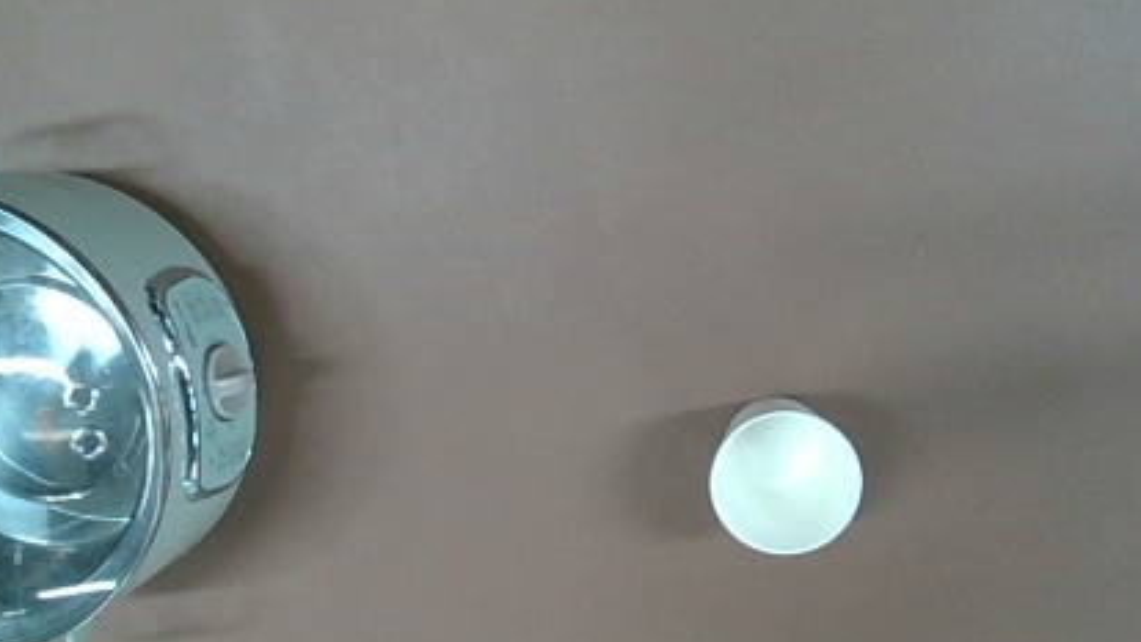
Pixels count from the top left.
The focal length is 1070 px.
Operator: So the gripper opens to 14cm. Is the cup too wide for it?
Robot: No
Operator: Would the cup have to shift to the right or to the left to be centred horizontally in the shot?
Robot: Left
